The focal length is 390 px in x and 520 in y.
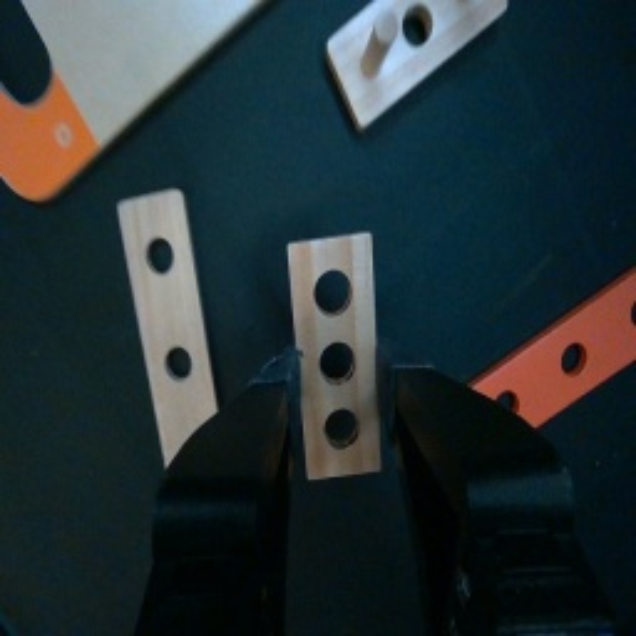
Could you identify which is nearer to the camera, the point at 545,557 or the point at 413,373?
the point at 545,557

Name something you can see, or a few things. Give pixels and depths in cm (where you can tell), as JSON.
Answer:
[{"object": "pale wooden three-holed block", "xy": [331, 356]}, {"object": "pale two-holed strip", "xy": [170, 324], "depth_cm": 17.5}, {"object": "black tabletop", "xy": [525, 224], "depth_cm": 17.8}, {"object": "orange holed strip", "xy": [570, 354], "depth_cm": 18.7}]

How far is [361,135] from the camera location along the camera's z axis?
17.2 centimetres

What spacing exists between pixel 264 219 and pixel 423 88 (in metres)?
0.082

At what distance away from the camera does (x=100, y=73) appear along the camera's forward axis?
0.161 metres

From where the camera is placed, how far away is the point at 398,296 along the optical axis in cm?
18.0

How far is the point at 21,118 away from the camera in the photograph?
0.533 ft

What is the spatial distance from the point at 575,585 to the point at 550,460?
0.016 metres

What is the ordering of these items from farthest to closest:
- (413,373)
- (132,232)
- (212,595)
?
(132,232)
(413,373)
(212,595)

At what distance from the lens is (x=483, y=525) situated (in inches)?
2.81

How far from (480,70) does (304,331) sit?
0.391 ft

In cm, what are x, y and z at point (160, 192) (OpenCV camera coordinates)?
(-7.0, -4.0, 16.9)

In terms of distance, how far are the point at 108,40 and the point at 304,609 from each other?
8.50 inches

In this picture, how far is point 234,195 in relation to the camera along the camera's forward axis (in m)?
0.173

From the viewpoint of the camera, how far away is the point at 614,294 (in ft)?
0.591

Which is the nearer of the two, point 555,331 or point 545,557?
point 545,557

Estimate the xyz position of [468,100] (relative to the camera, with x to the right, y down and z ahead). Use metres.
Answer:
(0.065, -0.071, 0.171)

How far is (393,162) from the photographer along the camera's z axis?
0.569 feet
